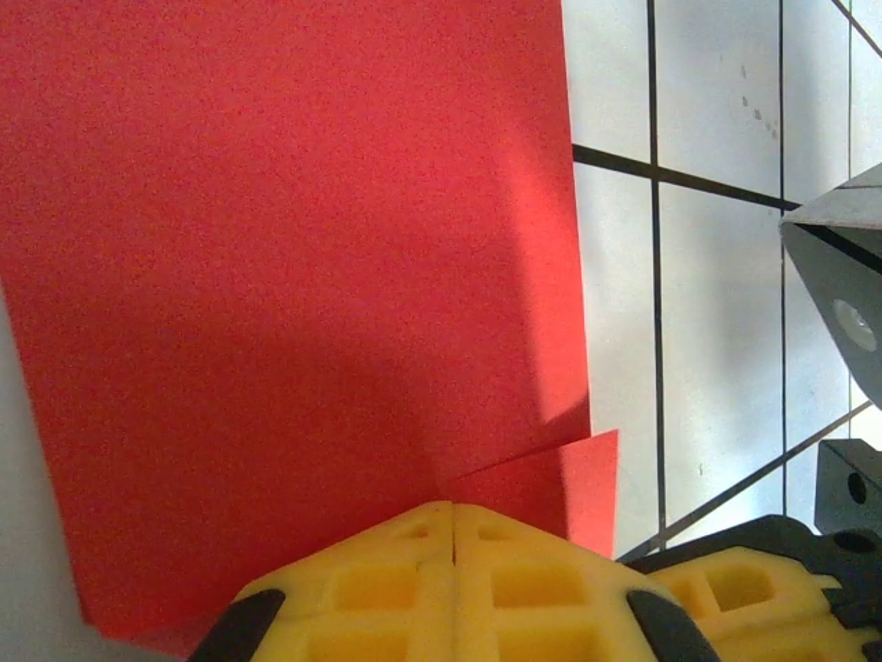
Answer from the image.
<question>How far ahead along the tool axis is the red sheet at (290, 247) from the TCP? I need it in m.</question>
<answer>Roughly 0.006 metres ahead of the tips.</answer>
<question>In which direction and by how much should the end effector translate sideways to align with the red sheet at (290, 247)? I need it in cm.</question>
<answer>Just about 2.3 centimetres left.</answer>
